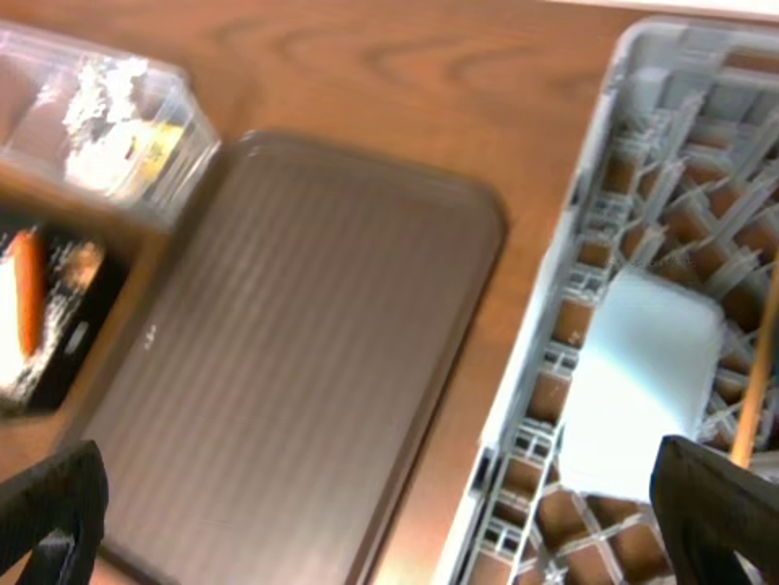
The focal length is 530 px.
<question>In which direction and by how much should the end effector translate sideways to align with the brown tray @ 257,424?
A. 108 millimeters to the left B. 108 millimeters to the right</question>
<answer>A</answer>
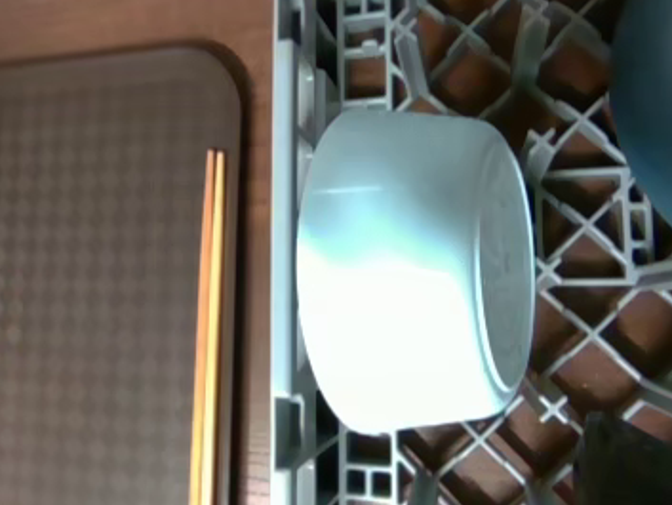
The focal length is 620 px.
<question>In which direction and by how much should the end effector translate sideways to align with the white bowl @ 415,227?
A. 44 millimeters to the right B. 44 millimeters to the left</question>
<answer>A</answer>
